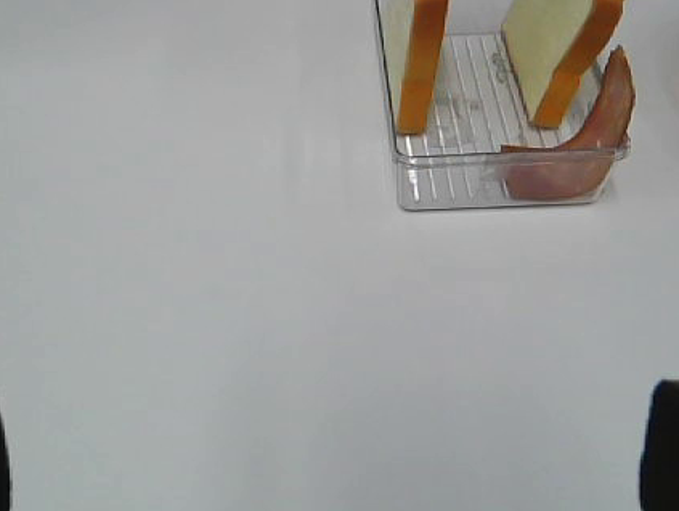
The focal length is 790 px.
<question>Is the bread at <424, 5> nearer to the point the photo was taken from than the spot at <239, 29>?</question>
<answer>Yep.</answer>
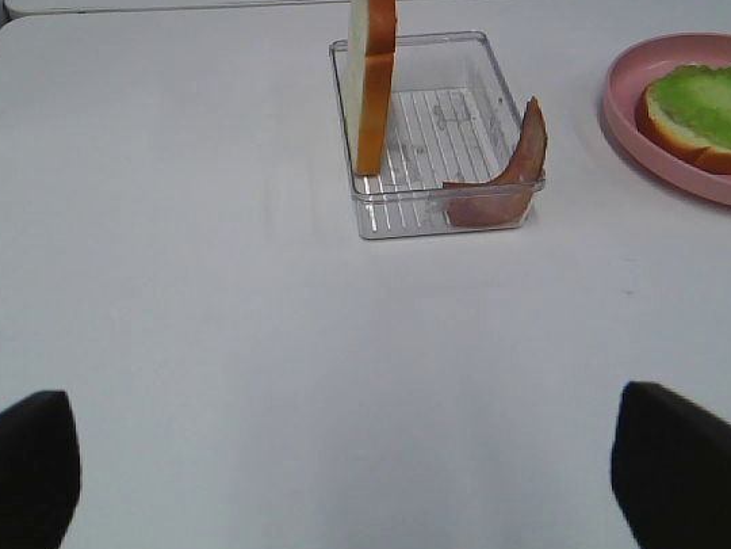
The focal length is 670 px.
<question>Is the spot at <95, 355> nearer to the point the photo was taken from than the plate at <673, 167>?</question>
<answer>Yep.</answer>
